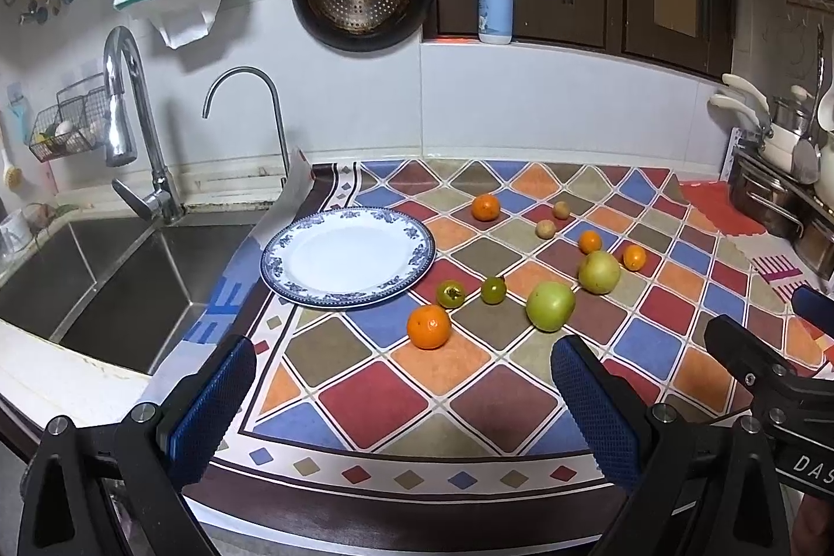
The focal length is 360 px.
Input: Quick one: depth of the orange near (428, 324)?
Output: Approximately 31.0 cm.
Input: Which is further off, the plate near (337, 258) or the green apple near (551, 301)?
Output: The plate.
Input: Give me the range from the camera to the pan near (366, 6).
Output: Approximately 46.3 cm.
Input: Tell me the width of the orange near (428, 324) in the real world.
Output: Approximately 4.0 cm.
